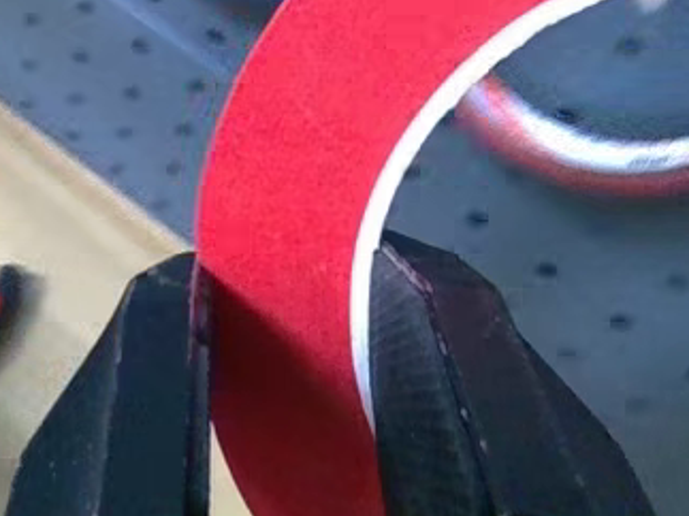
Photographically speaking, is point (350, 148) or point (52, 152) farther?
point (52, 152)

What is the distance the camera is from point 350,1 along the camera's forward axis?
0.09 meters

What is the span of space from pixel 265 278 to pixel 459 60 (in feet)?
0.10

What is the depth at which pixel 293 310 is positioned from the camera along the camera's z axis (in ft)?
0.30

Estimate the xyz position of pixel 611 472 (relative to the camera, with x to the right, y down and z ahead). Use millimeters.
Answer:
(20, 16, 68)

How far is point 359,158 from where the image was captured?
3.54 inches

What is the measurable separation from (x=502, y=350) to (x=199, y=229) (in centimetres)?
3.4

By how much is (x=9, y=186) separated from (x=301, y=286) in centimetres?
26.6

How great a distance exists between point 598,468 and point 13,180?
30.0 centimetres

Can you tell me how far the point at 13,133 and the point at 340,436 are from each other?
28.5 cm

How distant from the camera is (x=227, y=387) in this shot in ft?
0.30

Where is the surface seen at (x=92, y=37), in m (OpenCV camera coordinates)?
(-0.093, -0.082, 0.299)

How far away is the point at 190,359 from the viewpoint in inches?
2.80

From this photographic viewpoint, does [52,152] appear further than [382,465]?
Yes

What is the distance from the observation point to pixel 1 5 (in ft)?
1.02

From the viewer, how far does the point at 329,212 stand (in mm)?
90

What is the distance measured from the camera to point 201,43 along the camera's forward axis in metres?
0.27

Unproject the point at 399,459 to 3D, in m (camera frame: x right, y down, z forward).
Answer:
(0.005, 0.018, 0.080)

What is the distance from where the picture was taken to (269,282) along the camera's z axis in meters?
0.09

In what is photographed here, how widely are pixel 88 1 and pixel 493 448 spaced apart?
0.871 feet
